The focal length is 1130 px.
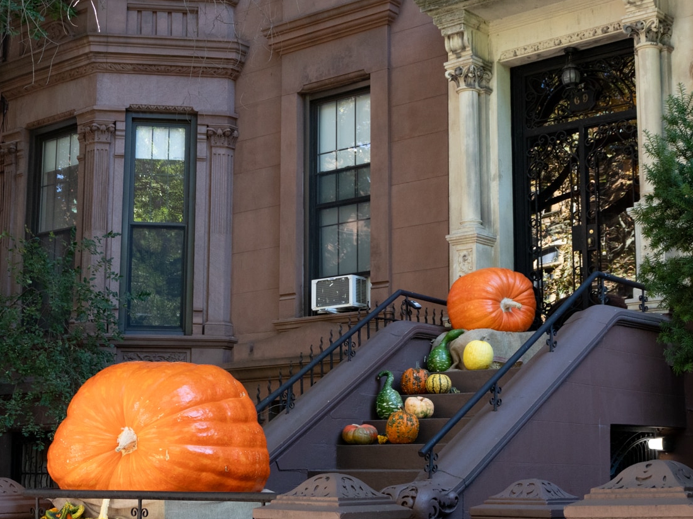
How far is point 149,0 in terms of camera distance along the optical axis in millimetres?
14602

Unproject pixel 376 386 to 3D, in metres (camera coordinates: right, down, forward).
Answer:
(0.27, 1.15, 10.32)

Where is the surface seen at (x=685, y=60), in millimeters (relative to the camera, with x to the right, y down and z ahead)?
(3360, -1980, 11396)

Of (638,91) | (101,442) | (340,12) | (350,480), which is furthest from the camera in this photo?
(340,12)

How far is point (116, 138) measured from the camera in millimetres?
14496

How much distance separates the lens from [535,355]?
31.4 ft

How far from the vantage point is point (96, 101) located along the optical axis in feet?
47.5

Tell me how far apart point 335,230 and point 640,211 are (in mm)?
7139

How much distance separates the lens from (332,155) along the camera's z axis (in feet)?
46.1

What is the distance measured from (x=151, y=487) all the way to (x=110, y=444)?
1.53 ft

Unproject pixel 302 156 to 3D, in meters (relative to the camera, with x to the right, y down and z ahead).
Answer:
(-0.54, -1.28, 14.06)

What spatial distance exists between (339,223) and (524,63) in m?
2.90

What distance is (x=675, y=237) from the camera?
21.9 feet

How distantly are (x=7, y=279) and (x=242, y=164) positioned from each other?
3.88 m

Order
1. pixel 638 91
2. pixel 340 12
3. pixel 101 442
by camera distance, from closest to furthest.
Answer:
1. pixel 101 442
2. pixel 638 91
3. pixel 340 12

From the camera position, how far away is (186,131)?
1476 centimetres

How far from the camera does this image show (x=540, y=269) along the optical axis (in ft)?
41.7

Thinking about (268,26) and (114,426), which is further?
(268,26)

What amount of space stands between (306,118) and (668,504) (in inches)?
395

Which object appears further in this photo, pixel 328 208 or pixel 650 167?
pixel 328 208

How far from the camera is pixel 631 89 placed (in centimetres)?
1214

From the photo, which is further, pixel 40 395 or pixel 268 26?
pixel 268 26

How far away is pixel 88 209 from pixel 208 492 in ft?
28.9
